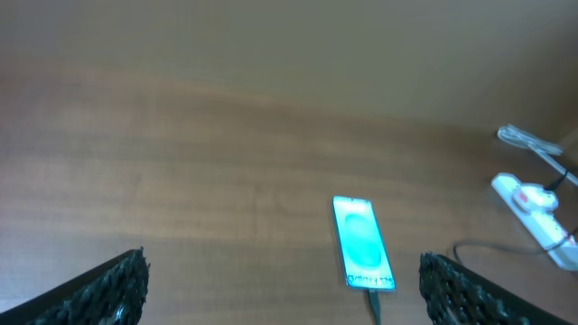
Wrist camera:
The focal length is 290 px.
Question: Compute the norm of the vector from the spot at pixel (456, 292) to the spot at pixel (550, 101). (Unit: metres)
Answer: 1.014 m.

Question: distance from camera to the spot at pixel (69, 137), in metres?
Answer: 0.434 m.

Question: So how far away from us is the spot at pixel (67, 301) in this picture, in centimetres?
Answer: 6.2 cm.

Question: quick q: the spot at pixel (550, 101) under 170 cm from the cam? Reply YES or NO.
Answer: YES.

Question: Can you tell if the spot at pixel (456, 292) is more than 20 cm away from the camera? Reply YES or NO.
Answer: NO.

